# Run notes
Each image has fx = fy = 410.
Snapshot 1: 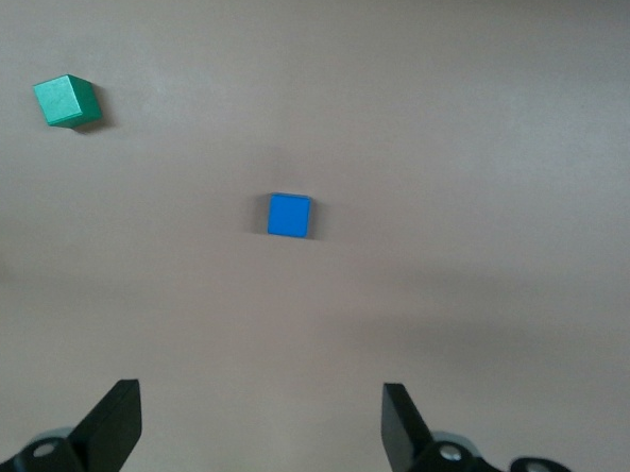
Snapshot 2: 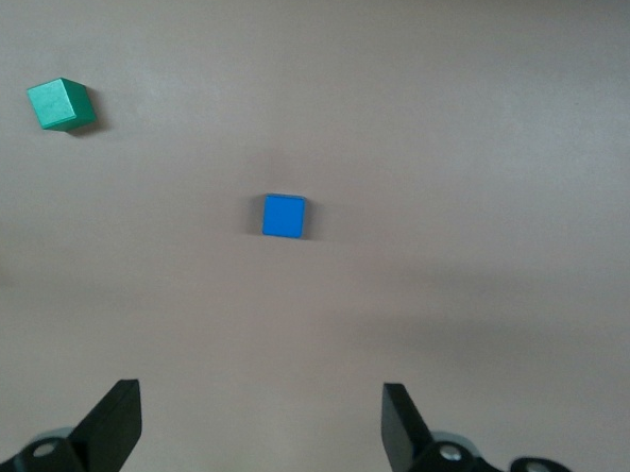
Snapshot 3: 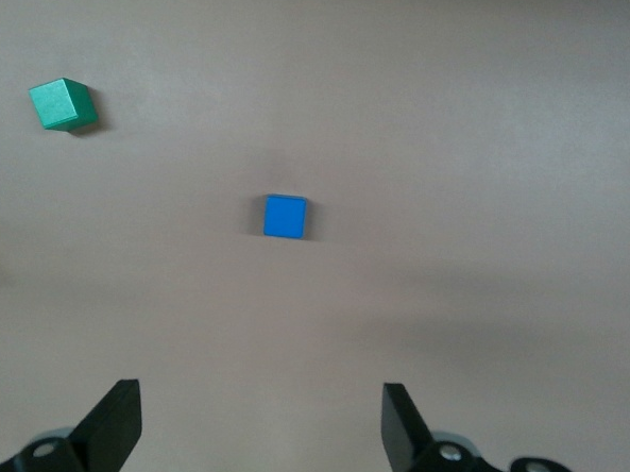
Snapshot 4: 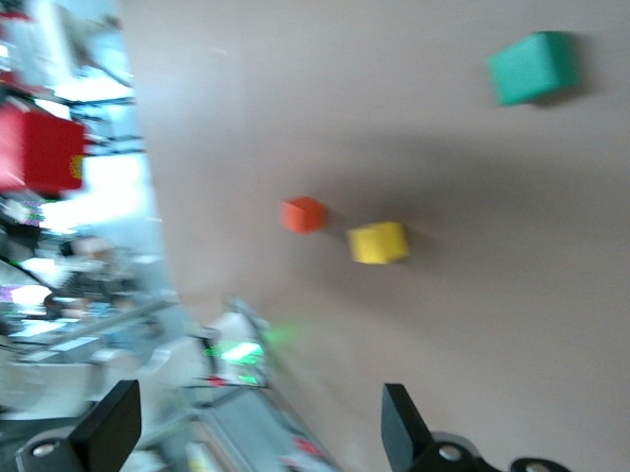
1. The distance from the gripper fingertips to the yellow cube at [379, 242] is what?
approx. 17.3 inches
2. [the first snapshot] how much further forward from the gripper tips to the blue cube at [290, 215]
approx. 14.0 inches
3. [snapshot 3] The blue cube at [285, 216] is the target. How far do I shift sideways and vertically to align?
right 0.2 inches, up 2.0 inches
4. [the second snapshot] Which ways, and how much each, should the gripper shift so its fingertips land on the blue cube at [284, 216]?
right 0.1 inches, up 2.0 inches, forward 14.1 inches
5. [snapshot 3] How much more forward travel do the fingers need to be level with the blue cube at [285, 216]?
approx. 14.1 inches
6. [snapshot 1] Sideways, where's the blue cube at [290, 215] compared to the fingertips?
right 0.5 inches
